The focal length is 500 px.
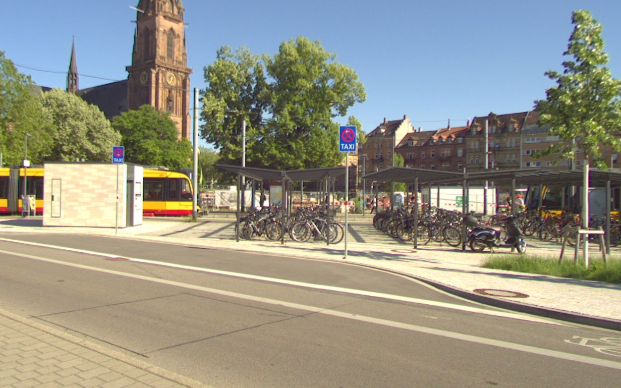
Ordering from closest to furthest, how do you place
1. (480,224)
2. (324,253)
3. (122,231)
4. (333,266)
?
(333,266) < (324,253) < (480,224) < (122,231)

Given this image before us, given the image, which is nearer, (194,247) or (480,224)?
(194,247)

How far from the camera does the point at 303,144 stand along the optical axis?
67.4m

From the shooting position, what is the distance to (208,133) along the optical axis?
198 ft

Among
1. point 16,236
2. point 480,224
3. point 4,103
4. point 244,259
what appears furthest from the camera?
point 4,103

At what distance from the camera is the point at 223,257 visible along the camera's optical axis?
41.2ft

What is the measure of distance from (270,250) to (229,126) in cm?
4713

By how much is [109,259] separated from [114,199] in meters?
10.1

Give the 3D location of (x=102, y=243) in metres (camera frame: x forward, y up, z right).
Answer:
(15.31, -1.55, -6.58)

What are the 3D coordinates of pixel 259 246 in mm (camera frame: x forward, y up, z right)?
(16028, -1624, -1658)

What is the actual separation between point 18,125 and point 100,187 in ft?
155

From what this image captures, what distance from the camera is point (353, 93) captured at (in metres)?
61.5

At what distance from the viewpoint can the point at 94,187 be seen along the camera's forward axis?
21.2 meters

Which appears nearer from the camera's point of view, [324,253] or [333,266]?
[333,266]

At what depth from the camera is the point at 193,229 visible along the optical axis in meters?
23.0

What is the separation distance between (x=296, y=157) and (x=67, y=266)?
48031 mm

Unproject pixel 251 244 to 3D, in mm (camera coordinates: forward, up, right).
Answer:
(16387, -1622, -1956)

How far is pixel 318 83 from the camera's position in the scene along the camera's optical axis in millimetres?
62416

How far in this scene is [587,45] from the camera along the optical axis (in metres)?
12.3

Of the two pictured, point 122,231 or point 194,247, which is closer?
point 194,247

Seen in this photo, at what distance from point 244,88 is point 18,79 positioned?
96.3 feet

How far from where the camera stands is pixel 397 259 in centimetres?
1360

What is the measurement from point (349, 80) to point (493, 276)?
5147 centimetres
